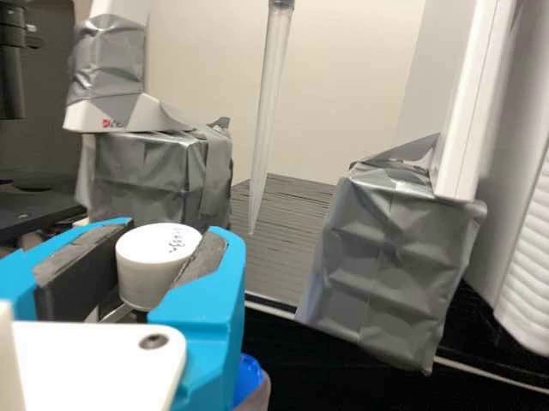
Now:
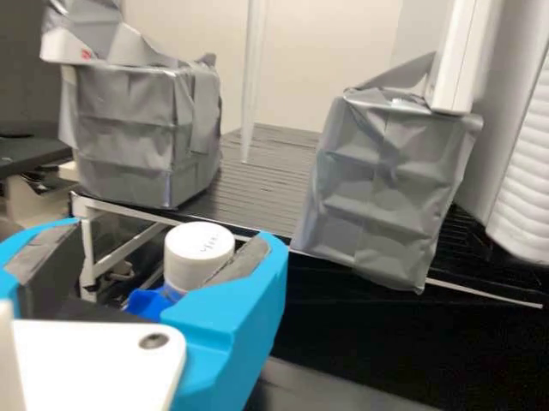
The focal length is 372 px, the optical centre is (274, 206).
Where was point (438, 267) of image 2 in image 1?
[447, 345]
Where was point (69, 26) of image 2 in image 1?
[91, 98]
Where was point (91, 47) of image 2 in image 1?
[111, 116]
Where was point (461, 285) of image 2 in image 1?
[470, 366]
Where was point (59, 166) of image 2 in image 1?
[73, 223]
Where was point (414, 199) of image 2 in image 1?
[420, 279]
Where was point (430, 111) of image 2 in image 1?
[433, 196]
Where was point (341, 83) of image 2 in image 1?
[350, 138]
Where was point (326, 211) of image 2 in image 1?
[331, 285]
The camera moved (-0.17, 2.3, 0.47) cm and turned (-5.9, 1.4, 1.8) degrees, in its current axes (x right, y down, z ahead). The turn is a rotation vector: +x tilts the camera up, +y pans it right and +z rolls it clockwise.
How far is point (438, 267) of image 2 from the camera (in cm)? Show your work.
Same point in image 1: (447, 345)
Lens distortion: small
With the camera's turn undone = (447, 345) rotated by (5.9, -1.4, -1.8) degrees = (434, 297)
Disparity in y = 297 - 267 = 30 px
Pixels from centre = 297 - 206 = 91 px
Depth = (focal length · move down - pixels from centre · move ahead) / disparity = (372 · 2.3 - 91 · 0.47) / 30 = (855.6 - 42.77) / 30 = 812.83 / 30 = 27.1 cm
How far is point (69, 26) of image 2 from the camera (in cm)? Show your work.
Same point in image 1: (91, 98)
Lens distortion: small
With the camera's turn undone = (91, 98) rotated by (5.9, -1.4, -1.8) degrees = (69, 60)
Disparity in y = 60 - 26 = 34 px
Pixels from centre = 60 - 206 = -146 px
Depth = (focal length · move down - pixels from centre · move ahead) / disparity = (372 · 2.3 - (-146) · 0.47) / 34 = (855.6 - (-68.62)) / 34 = 924.22 / 34 = 27.2 cm
